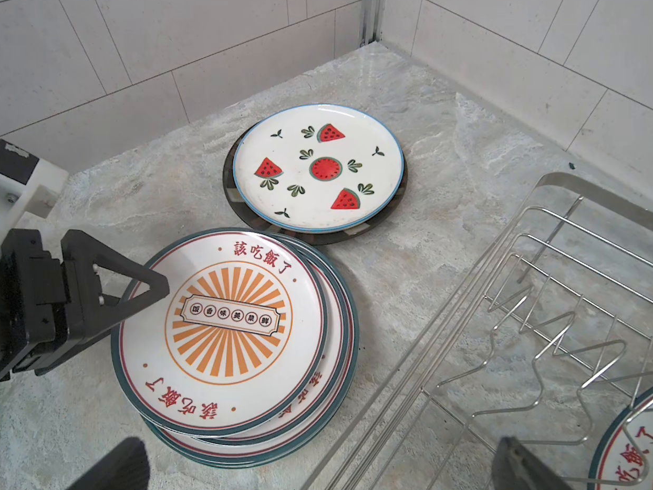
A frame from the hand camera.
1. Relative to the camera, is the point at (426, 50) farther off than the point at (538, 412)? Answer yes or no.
Yes
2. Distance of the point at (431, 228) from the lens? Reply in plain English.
Seen from the camera, the point at (431, 228) lies at a depth of 0.417 m.
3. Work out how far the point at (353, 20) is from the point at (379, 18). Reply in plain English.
A straight line from the point at (353, 20) to the point at (379, 18) would be 0.049 m long.
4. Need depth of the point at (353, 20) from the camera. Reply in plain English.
The camera depth at the point at (353, 20) is 0.675 m.
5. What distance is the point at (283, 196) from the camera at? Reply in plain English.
The point at (283, 196) has a depth from the camera of 0.416 m.
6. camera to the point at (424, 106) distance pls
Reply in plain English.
The distance between the camera and the point at (424, 106) comes out to 0.550 m.
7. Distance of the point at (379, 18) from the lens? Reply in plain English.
Along the camera's viewing axis, the point at (379, 18) is 0.677 m out.
